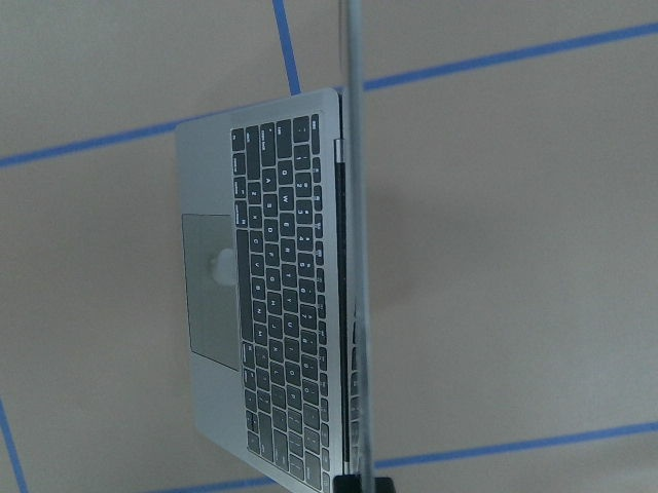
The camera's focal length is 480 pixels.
1. Distance of the surface at x=500, y=157 from the lens? Roughly is fine.
It's 0.46 meters away.
2. Depth of the surface at x=483, y=233 from the viewer? Roughly is fine.
I'd estimate 0.47 meters.
3. Measure how far the surface at x=49, y=296 and the surface at x=500, y=157 are from each other. Roughly is fine.
0.48 meters or so.
4. What's the depth of the surface at x=626, y=268 in this frame? Roughly is fine.
Estimated at 0.46 meters.
5. From where this photo was taken, how far away is the surface at x=87, y=241? Roughly is fine.
The camera is 0.50 meters from the surface at x=87, y=241.
6. Find the depth of the surface at x=88, y=155. Roughly is fine.
Somewhere near 0.49 meters.
7. Camera distance of the surface at x=624, y=422? Roughly is fine.
Looks like 0.48 meters.
